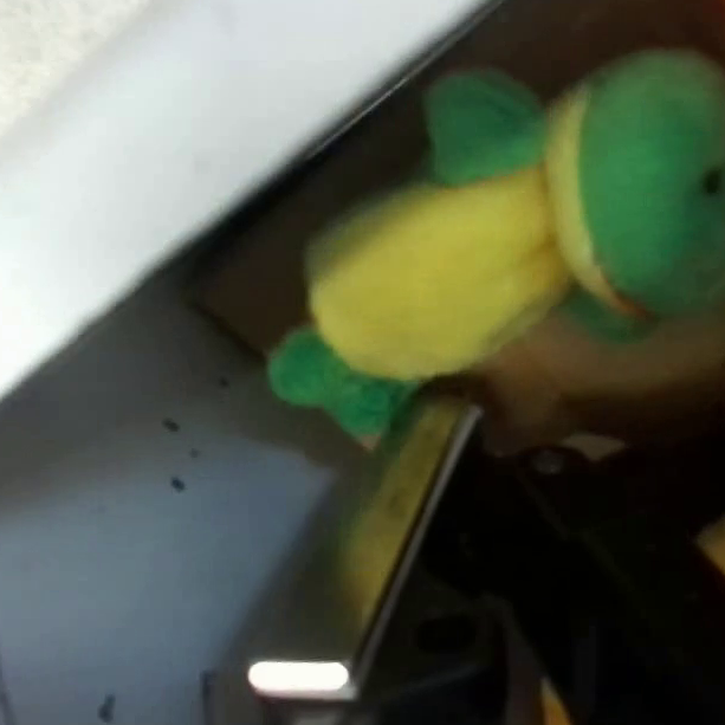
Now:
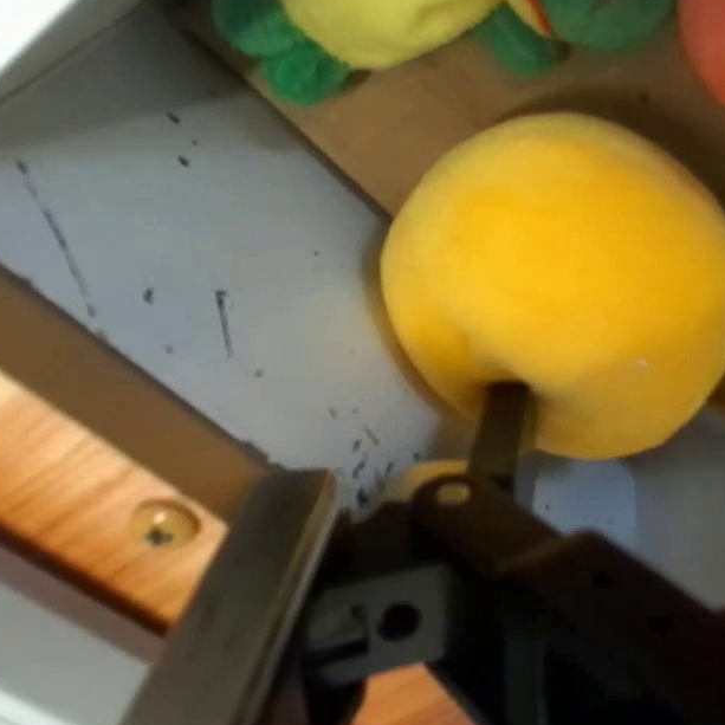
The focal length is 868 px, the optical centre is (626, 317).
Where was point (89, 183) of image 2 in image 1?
[45, 547]
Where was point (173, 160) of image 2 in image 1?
[164, 484]
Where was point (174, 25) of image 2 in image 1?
[186, 299]
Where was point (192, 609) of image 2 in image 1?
on the gripper
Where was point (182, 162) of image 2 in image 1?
[176, 485]
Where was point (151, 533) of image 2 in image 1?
out of view
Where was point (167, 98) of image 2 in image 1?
[166, 399]
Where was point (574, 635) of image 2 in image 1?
on the gripper
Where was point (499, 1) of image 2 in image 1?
[574, 280]
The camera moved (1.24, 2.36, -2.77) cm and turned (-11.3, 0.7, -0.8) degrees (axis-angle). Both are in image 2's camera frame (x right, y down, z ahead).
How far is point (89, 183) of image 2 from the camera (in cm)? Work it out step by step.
Same point in image 1: (45, 547)
Lens distortion: small
Without the rotation = (45, 547) rotated by (11.3, -0.7, 0.8) degrees = (46, 364)
Shift in y = 364 - 183 = 181 px
Pixels from centre = 364 - 317 = 47 px
Depth = (focal length * move down - pixels from centre * move ahead) / shift = (868 * 2.36 - 47 * (-2.77)) / 181 = (2048.48 - (-130.19)) / 181 = 2178.67 / 181 = 12.0 cm
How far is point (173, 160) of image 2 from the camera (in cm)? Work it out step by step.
Same point in image 1: (164, 484)
Lens distortion: small
Without the rotation = (164, 484) rotated by (11.3, -0.7, 0.8) degrees = (157, 305)
Shift in y = 305 - 160 = 145 px
Pixels from centre = 305 - 317 = -12 px
Depth = (focal length * move down - pixels from centre * move ahead) / shift = (868 * 2.36 - (-12) * (-2.77)) / 145 = (2048.48 - 33.24) / 145 = 2015.24 / 145 = 13.9 cm
